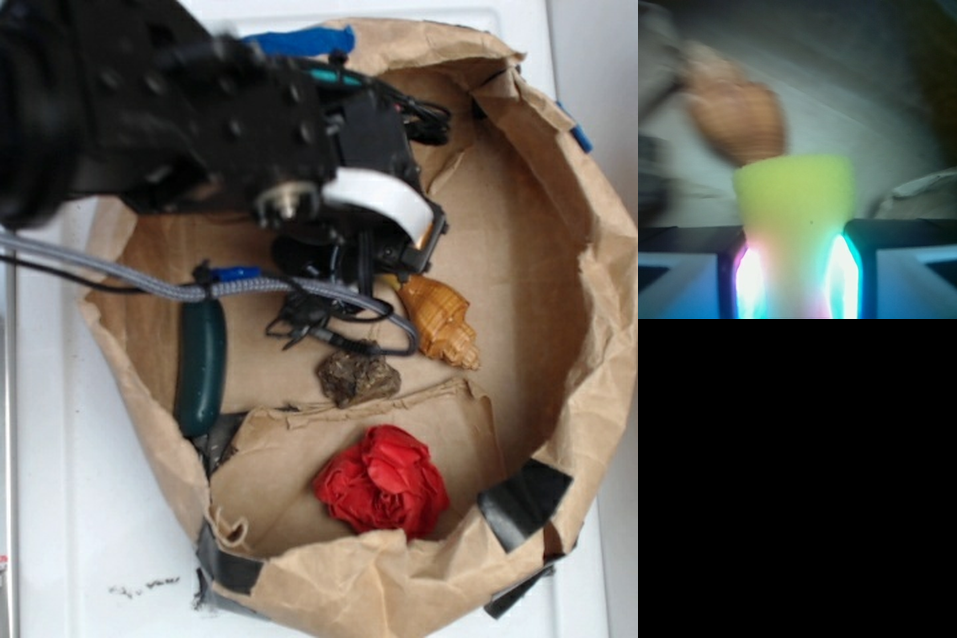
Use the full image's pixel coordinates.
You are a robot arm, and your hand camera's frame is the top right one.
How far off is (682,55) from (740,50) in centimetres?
2.9

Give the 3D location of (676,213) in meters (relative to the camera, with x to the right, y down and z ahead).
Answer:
(-0.050, 0.023, 0.088)

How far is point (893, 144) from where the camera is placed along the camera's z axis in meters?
0.115

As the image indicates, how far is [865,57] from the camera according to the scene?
107mm

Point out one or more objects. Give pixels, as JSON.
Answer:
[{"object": "shell", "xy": [741, 126]}]

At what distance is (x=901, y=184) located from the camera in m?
0.111

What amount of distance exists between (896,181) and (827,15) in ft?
0.282

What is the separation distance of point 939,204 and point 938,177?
0.014m

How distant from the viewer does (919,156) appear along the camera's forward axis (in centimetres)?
11.6

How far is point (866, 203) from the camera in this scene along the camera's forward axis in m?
0.105

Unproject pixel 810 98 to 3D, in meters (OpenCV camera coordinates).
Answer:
(0.007, -0.031, 0.113)

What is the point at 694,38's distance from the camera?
0.353 ft

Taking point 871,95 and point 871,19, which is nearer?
point 871,19

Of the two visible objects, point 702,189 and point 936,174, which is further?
point 936,174

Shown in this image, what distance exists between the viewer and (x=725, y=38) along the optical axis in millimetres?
111

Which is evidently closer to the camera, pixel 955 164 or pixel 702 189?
pixel 702 189

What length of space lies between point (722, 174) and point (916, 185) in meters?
0.095

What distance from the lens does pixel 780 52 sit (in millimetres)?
113
